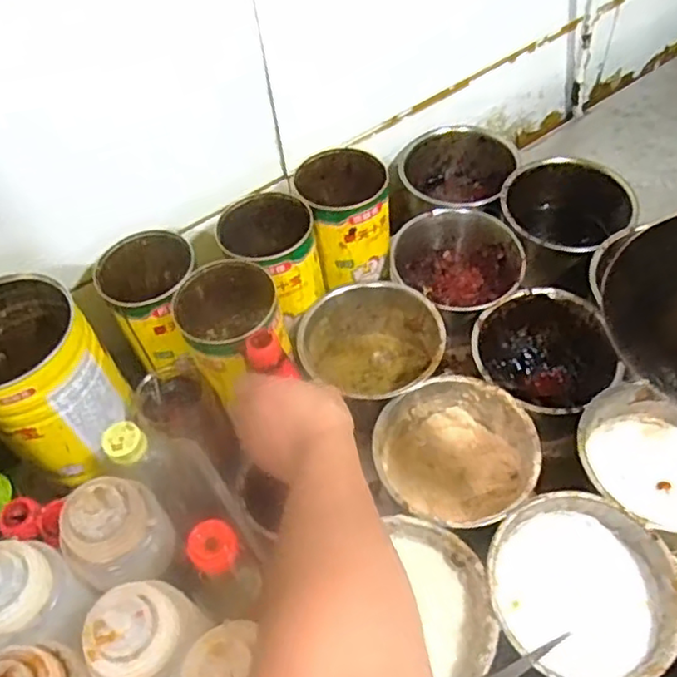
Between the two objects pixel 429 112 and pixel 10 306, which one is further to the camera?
pixel 429 112

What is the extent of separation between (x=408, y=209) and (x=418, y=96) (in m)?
0.15

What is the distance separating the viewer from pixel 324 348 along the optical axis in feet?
2.58

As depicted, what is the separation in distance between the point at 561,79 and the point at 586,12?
0.12 meters

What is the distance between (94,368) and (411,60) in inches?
20.81

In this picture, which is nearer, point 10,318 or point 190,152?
point 10,318

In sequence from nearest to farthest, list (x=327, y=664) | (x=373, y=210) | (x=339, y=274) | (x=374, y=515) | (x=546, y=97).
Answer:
(x=327, y=664)
(x=374, y=515)
(x=373, y=210)
(x=339, y=274)
(x=546, y=97)

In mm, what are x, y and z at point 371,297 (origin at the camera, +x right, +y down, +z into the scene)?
(40, -50, 788)

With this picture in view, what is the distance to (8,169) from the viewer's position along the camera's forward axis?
0.60 metres

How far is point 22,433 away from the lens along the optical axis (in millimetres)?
591

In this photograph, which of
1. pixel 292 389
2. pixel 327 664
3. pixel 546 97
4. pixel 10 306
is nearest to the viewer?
pixel 327 664

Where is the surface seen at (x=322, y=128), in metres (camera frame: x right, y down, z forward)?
(-0.020, -0.261, 0.812)

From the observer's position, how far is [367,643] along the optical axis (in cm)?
29.6

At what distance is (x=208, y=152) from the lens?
28.73 inches

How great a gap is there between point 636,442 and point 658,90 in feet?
2.17

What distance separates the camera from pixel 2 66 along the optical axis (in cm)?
54.8

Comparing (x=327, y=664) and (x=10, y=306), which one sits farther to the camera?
(x=10, y=306)

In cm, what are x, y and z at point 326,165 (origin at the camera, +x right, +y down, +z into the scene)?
(-1.4, -19.8, 74.6)

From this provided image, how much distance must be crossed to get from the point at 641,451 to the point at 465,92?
20.88 inches

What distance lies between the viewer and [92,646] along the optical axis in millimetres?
402

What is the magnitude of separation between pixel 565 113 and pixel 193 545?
96.1 centimetres

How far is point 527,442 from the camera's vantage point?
2.082ft

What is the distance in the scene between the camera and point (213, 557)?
0.43 meters
